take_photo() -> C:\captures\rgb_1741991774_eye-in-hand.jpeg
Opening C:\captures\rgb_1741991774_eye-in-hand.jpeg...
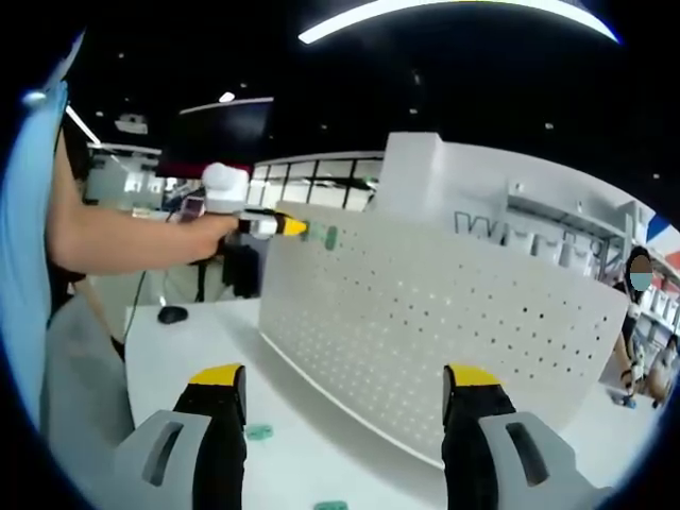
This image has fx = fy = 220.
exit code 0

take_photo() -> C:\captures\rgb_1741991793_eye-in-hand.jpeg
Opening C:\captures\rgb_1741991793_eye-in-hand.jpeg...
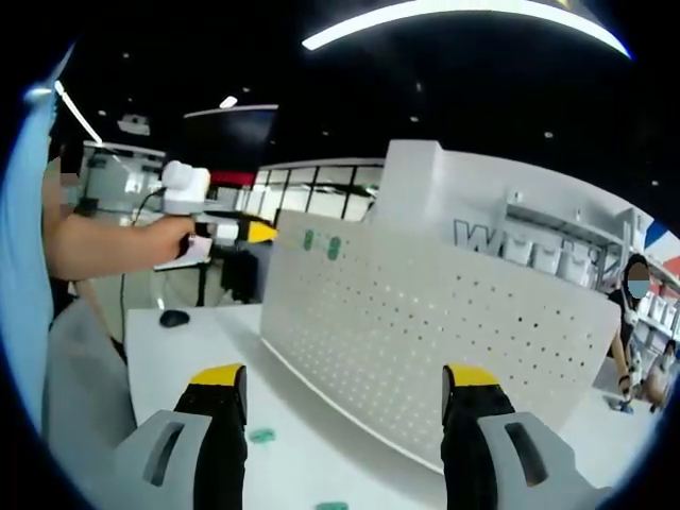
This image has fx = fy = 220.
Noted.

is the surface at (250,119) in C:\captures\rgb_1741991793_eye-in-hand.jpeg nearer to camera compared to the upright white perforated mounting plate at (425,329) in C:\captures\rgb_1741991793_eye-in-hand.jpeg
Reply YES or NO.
NO.
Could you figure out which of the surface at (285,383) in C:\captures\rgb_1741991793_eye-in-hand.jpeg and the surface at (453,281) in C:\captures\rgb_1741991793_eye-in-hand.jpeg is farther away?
The surface at (285,383) in C:\captures\rgb_1741991793_eye-in-hand.jpeg.
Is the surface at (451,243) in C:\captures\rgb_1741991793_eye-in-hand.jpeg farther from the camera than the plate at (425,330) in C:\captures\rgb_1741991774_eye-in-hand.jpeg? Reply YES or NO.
YES.
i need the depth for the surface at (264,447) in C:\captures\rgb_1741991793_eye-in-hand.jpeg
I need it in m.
0.257m.
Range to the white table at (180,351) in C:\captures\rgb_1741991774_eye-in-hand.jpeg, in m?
0.392m.
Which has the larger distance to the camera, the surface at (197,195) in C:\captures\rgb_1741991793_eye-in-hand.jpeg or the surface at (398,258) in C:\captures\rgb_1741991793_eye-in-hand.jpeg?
The surface at (398,258) in C:\captures\rgb_1741991793_eye-in-hand.jpeg.
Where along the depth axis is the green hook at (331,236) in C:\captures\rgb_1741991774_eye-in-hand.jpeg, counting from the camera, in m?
0.412m.
